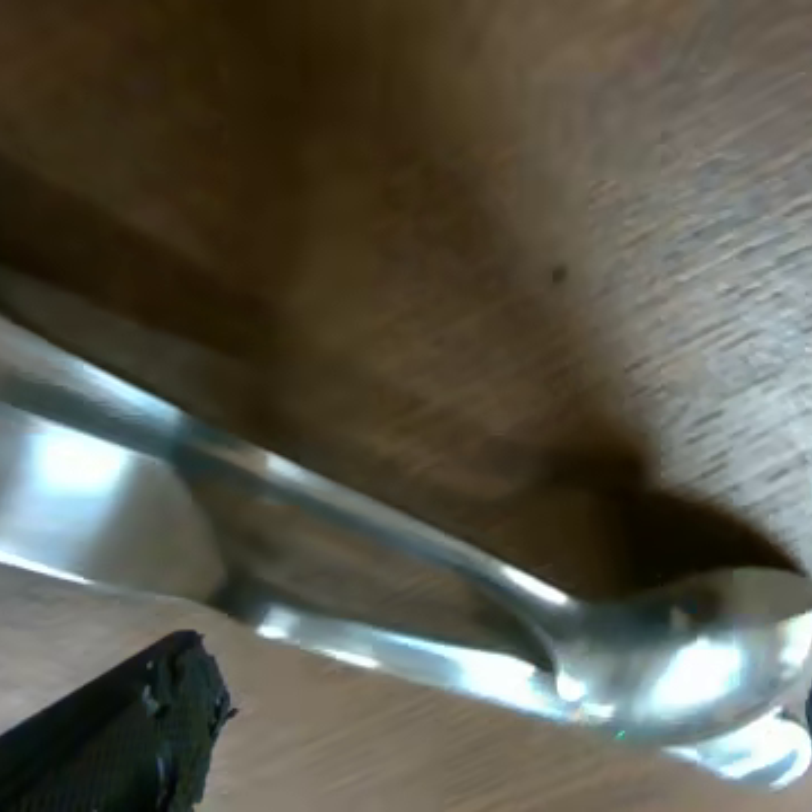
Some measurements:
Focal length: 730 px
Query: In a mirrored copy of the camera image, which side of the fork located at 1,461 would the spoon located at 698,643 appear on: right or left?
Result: Left.
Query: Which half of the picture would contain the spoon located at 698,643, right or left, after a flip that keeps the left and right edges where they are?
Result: Right.
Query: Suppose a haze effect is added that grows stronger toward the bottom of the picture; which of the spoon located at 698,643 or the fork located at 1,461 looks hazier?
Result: The spoon.
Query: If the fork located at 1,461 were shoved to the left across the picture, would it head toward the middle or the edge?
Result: The edge.
